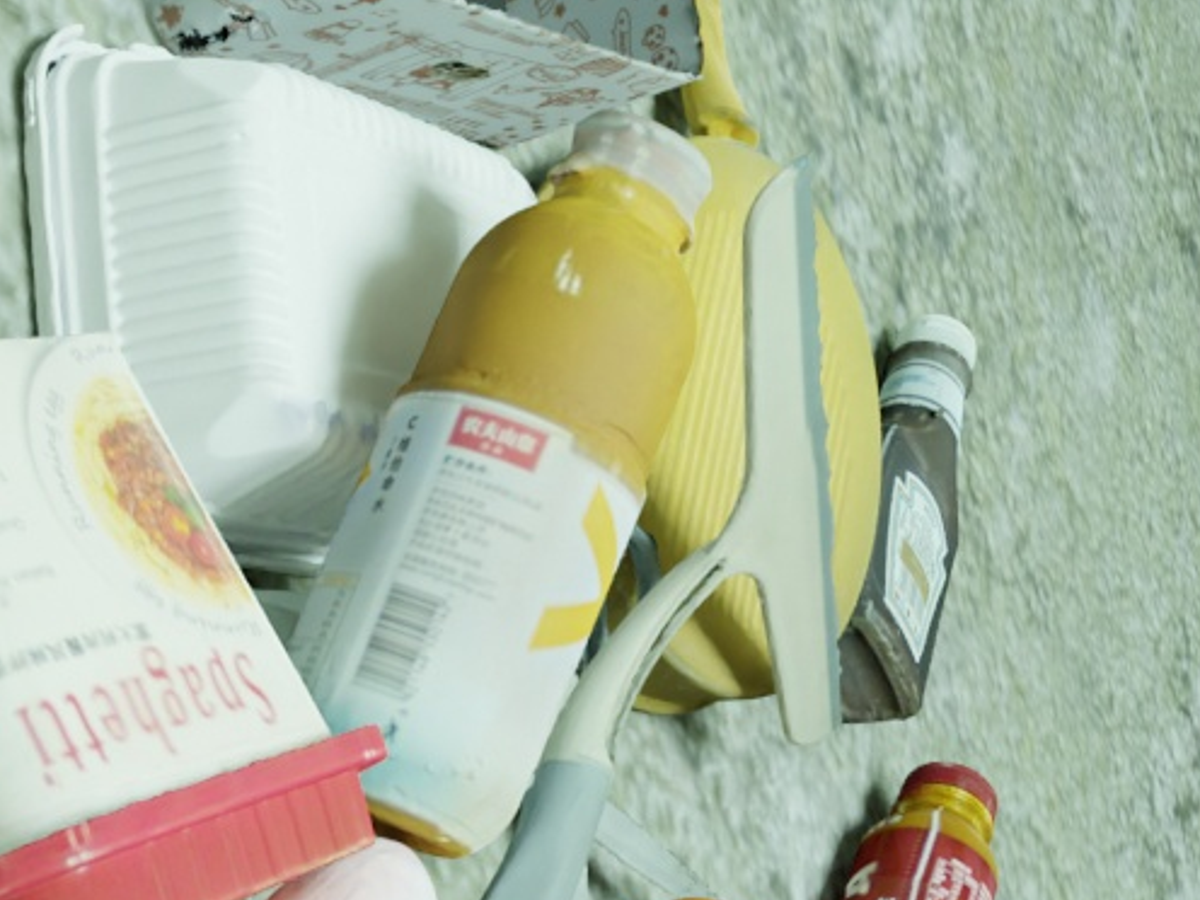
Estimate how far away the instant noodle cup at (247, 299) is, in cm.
60.7
